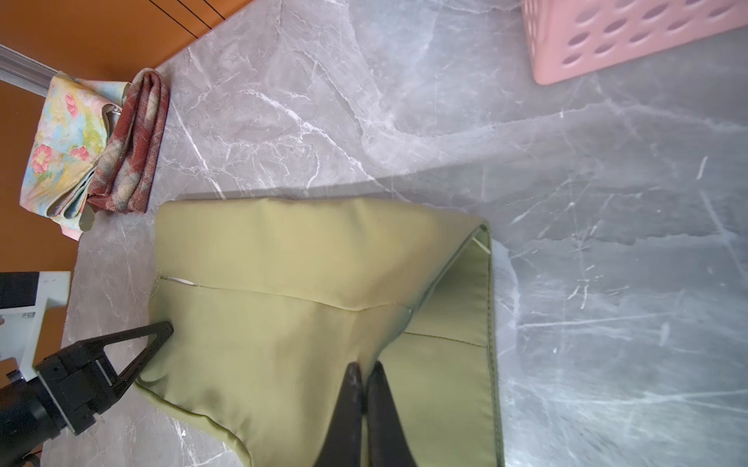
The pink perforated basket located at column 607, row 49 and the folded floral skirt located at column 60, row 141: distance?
0.694 m
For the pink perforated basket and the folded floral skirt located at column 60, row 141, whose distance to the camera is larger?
the folded floral skirt
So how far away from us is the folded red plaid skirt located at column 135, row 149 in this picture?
0.398 m
